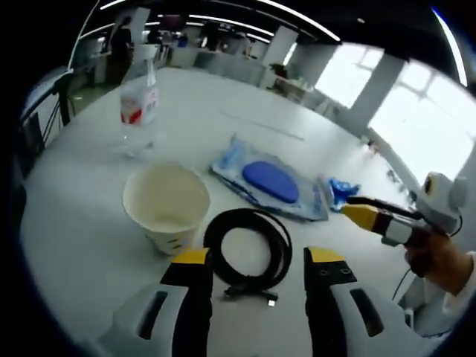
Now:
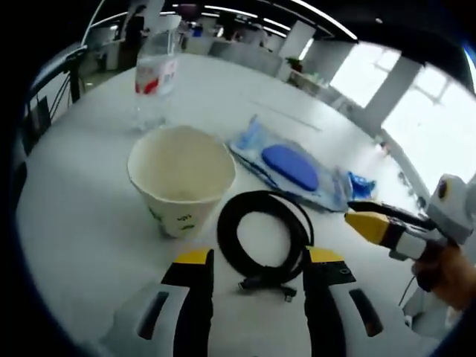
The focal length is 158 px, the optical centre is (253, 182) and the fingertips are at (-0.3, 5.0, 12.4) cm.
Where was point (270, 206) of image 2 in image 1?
[251, 222]
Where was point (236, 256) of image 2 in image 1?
[221, 268]
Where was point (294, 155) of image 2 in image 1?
[274, 169]
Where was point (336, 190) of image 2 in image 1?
[317, 199]
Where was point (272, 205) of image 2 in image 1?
[253, 221]
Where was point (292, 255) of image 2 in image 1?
[273, 264]
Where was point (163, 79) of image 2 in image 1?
[146, 109]
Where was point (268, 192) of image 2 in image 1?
[248, 209]
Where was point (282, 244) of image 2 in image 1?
[263, 255]
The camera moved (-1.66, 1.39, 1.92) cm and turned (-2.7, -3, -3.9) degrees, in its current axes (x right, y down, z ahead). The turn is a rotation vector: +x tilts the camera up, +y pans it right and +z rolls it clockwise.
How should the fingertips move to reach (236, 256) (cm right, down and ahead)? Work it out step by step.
Same point in image 1: (221, 268)
Lens distortion: too large to triangulate
Estimated depth ≈ 13.7 cm
Right of the camera ≈ -1.5 cm
Down from the camera ≈ 7.0 cm
Offset = (right, down, depth) − fingertips = (-1.5, 7.0, 13.7) − (-0.3, 5.0, 12.4) = (-1.2, 2.0, 1.3) cm
Between the fingers? no
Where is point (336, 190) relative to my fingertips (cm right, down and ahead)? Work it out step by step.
Same point in image 1: (317, 199)
Lens distortion: too large to triangulate
Estimated depth ≈ 25.5 cm
Right of the camera ≈ 14.9 cm
Down from the camera ≈ 1.3 cm
Offset = (right, down, depth) − fingertips = (14.9, 1.3, 25.5) − (-0.3, 5.0, 12.4) = (15.2, -3.7, 13.1) cm
Between the fingers? no
